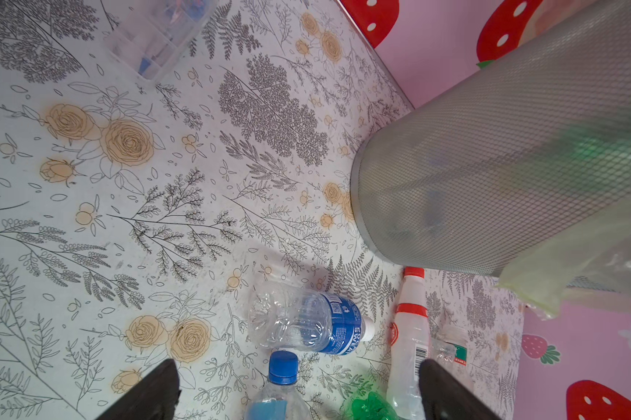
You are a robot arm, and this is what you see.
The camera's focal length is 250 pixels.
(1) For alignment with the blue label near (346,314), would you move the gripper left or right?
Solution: right
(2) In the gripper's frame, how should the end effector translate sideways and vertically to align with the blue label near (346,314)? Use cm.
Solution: 5.4 to the right; 11.5 down
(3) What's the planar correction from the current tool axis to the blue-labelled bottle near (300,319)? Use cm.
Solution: 0.1 to the right; 9.5 down
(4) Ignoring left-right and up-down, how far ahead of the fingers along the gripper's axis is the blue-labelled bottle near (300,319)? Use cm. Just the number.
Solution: 12.2
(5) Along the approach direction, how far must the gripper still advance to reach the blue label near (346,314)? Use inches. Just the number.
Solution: 5.8
